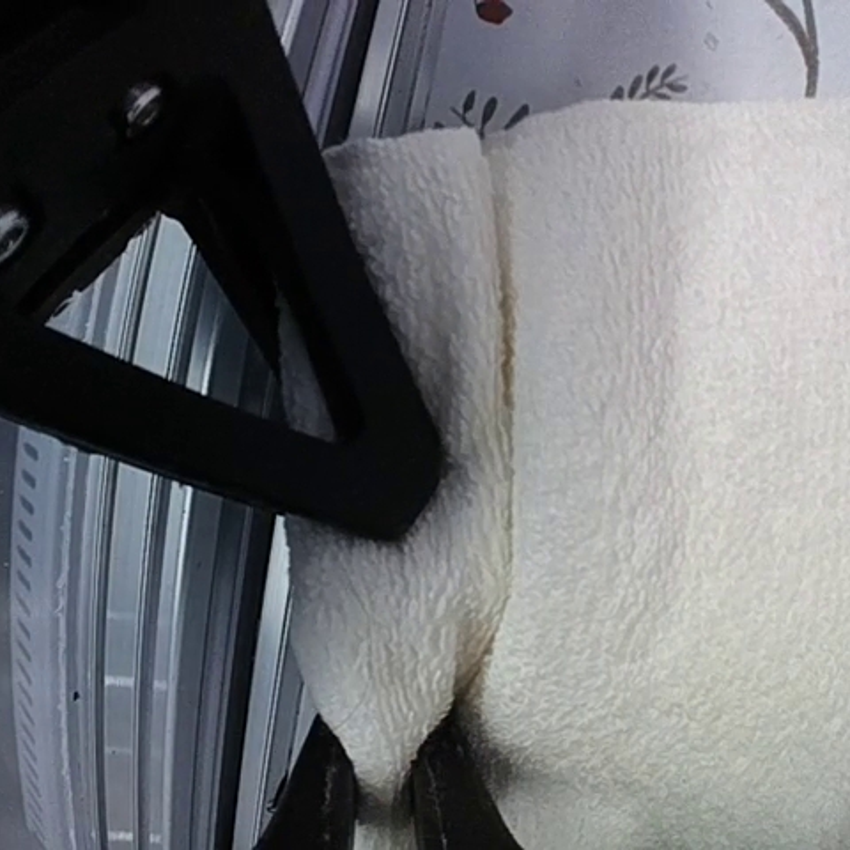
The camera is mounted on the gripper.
I need to center on the cream-white towel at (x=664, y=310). Shift left or right?
(A) right (B) left
Answer: A
Up or down from the gripper's aim in the wrist cam: how far to the cream-white towel?
(A) up by 6.9 cm (B) down by 6.9 cm
Answer: A
What is the forward (approach-axis) distance from the jaw tips to the cream-white towel?
Answer: 0.9 cm
